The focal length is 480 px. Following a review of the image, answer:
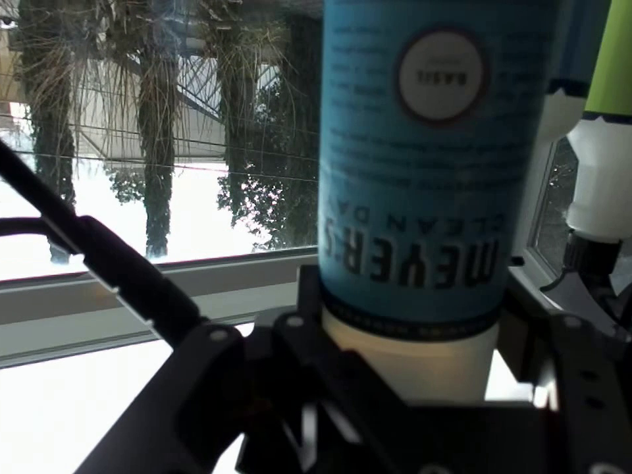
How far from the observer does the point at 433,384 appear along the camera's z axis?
0.434 ft

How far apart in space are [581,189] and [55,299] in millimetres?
425

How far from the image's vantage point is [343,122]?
0.383ft

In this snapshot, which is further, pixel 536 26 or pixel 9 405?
pixel 9 405

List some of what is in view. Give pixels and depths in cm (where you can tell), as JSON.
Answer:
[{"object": "dark blue bottle", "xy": [580, 46], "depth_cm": 20.2}, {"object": "black cable", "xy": [110, 266]}]

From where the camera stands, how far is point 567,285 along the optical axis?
0.345 meters

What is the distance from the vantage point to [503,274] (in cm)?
13.2

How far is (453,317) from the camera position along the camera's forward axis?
126 millimetres

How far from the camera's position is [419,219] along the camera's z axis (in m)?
0.115

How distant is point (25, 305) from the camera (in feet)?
1.339

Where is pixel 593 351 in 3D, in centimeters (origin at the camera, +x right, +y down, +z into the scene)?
(6.0, 2.5, 10.6)

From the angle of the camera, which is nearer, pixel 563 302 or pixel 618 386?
pixel 618 386

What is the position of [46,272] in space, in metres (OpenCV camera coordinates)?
(-0.241, 0.032, 0.429)

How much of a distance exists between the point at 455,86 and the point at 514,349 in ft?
0.257

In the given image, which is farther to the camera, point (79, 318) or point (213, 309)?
point (213, 309)

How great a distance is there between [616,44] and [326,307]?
0.829 ft

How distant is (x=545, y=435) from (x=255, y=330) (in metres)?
0.069

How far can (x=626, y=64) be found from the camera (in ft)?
0.906
